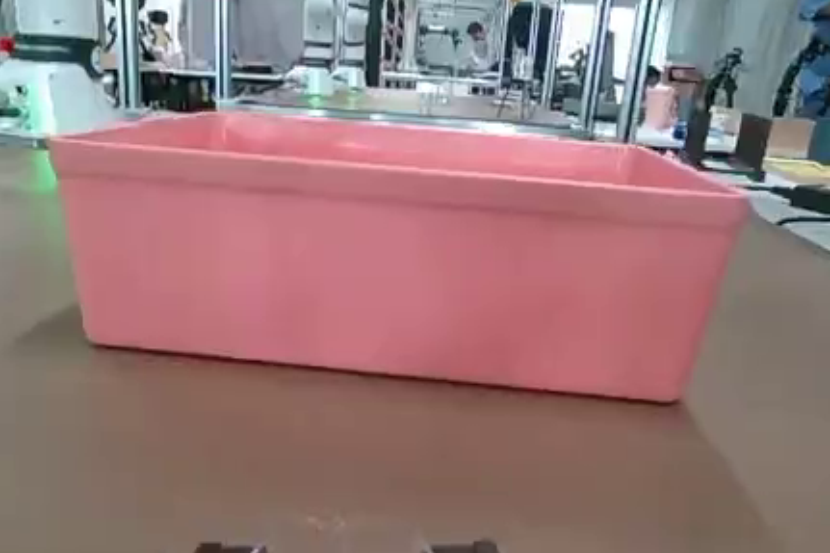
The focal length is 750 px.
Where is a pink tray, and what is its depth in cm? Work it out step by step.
Position in the image: (532, 263)
Endpoints: (65, 215), (718, 280)
Size in pixels = √((718 - 65)² + (280 - 215)²) = 656 px
Actual size ≈ 29.9 cm
Depth = focal length × actual size / size in pixels = 750 × 29.9 / 656 = 34.2 cm
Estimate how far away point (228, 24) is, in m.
2.429
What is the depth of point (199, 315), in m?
0.361
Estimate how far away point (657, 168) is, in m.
0.467
